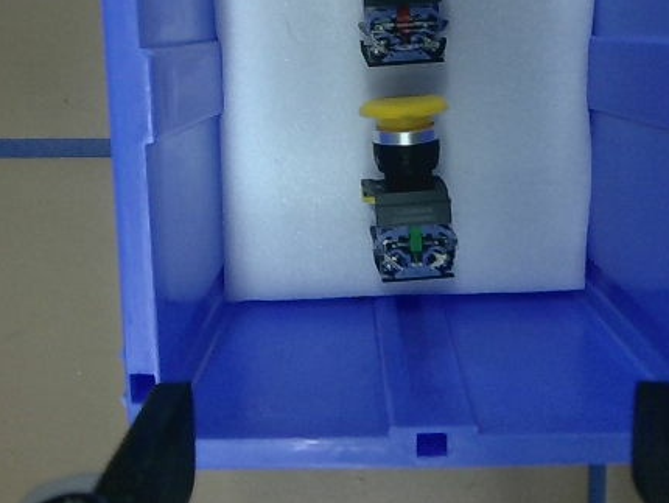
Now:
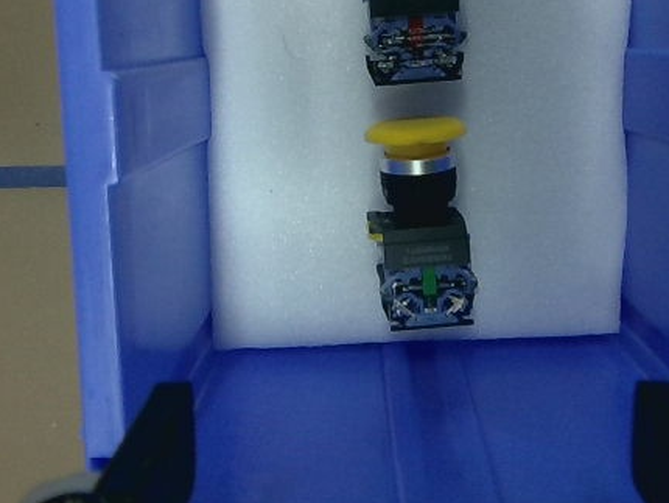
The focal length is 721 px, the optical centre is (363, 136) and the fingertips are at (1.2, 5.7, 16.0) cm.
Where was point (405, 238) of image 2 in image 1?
[393, 201]
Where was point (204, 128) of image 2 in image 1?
[217, 103]
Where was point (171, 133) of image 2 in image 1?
[192, 105]
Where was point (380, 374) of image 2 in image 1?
[373, 324]
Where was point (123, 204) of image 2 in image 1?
[157, 163]
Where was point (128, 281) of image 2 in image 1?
[160, 229]
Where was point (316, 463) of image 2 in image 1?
[317, 395]
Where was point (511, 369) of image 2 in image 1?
[488, 319]
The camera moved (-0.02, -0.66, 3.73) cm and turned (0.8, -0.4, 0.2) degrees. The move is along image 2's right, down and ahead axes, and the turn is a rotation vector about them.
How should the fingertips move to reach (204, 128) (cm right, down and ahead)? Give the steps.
Same point in image 1: (217, 103)
Lens distortion: small
Without the rotation = (217, 103) rotated by (-0.8, 0.4, -0.2) degrees = (222, 114)
Parallax in x = 222 - 204 = 18 px
Pixels from centre = 222 - 363 = -141 px
Depth = (focal length × move right - pixels from centre × move ahead) / parallax = (721 × (-0.02) - (-141) × 3.73) / 18 = (-14.42 - (-525.93)) / 18 = 511.51 / 18 = 28.4 cm
Right of the camera = (x - centre x) × depth / focal length = (204 - 363) × 28.4 / 721 = -6.3 cm
Down from the camera = (y - centre y) × depth / focal length = (128 - 136) × 28.4 / 721 = -0.3 cm
From the fingertips = (right, down, depth) - fingertips = (-6.3, -0.3, 28.4) - (1.2, 5.7, 16.0) = (-7.5, -6.0, 12.4) cm
Would closing now pinch that exact spot? no
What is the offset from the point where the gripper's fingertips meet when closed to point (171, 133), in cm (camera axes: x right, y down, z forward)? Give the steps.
Same point in image 1: (192, 105)
Lens distortion: small
Without the rotation = (192, 105) rotated by (-0.8, 0.4, -0.2) degrees = (197, 116)
Parallax in x = 197 - 171 = 26 px
Pixels from centre = 197 - 363 = -166 px
Depth = (focal length × move right - pixels from centre × move ahead) / parallax = (721 × (-0.02) - (-166) × 3.73) / 26 = (-14.42 - (-619.18)) / 26 = 604.76 / 26 = 23.3 cm
Right of the camera = (x - centre x) × depth / focal length = (171 - 363) × 23.3 / 721 = -6.2 cm
Down from the camera = (y - centre y) × depth / focal length = (133 - 136) × 23.3 / 721 = -0.1 cm
From the fingertips = (right, down, depth) - fingertips = (-6.2, -0.1, 23.3) - (1.2, 5.7, 16.0) = (-7.4, -5.8, 7.3) cm
Would closing now pinch that exact spot? no
